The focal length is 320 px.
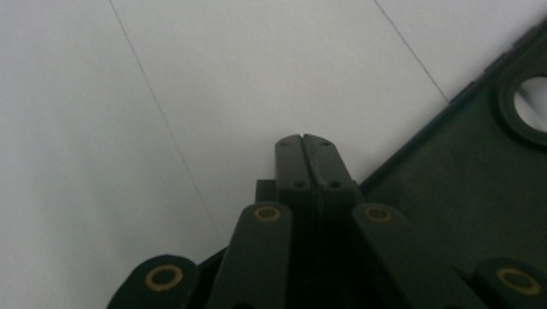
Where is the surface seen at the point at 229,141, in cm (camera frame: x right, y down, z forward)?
(-1.6, -0.5, 11.8)

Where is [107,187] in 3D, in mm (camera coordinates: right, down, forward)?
(-62, 12, 120)

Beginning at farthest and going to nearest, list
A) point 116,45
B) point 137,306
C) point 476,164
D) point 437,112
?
point 116,45, point 437,112, point 476,164, point 137,306

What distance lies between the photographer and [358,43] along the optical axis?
12.0cm

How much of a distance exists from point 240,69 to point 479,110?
81 millimetres

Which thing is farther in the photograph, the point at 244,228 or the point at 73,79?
the point at 73,79

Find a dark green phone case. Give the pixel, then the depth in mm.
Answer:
(494,170), 89 mm

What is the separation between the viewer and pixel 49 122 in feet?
0.418

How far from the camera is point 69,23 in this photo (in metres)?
0.135

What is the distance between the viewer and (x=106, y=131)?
12.4 centimetres

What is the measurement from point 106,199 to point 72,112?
39 mm

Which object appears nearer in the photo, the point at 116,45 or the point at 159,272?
the point at 159,272

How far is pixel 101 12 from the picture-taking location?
0.440 ft

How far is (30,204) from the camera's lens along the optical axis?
122 mm

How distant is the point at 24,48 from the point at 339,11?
0.132m

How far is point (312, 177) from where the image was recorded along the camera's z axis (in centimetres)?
8.1

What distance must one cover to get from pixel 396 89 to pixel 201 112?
2.82 inches

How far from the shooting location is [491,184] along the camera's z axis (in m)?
0.088
